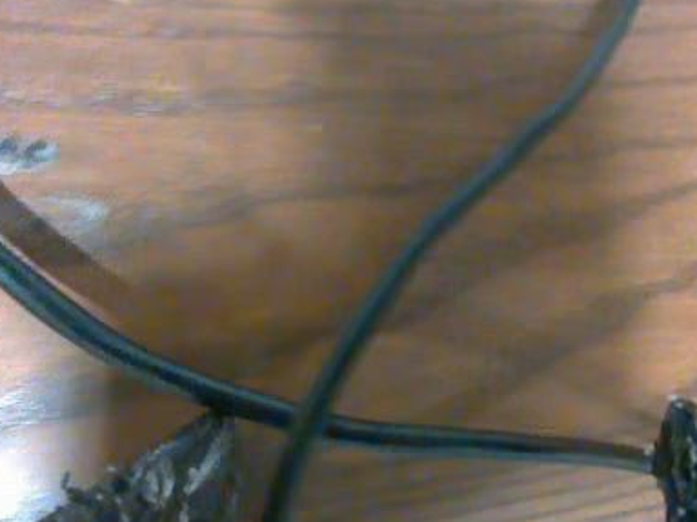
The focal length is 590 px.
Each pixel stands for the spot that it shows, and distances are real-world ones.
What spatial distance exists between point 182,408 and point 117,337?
0.054 ft

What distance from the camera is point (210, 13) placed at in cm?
11.6

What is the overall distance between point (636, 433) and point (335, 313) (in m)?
0.07

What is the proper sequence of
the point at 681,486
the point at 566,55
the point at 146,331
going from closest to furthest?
the point at 681,486 → the point at 146,331 → the point at 566,55

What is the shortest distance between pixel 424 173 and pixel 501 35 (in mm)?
39

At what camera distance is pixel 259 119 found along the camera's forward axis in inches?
4.57

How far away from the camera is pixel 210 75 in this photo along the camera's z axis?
11.5 centimetres

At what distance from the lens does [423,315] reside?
0.392 feet

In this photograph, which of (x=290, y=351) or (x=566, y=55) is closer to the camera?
(x=290, y=351)

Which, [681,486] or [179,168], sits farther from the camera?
[179,168]

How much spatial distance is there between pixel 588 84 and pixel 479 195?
0.04 m

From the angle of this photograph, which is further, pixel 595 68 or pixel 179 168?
pixel 595 68

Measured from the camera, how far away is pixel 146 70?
0.369 ft

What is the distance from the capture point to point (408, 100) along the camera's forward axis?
0.405ft

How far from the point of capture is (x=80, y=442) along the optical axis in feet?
0.34

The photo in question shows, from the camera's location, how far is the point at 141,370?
4.16 inches

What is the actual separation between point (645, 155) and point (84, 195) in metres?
0.12

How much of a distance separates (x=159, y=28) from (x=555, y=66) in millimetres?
85

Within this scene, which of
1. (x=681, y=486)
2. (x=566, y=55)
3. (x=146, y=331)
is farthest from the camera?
(x=566, y=55)

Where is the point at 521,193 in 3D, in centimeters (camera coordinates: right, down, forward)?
(3.9, -1.5, 12.7)

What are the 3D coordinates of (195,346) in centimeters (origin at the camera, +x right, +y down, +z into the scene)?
(-2.6, 1.5, 10.9)

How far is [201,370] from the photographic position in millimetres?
109

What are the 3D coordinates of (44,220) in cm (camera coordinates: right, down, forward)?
(-5.0, -0.7, 10.6)
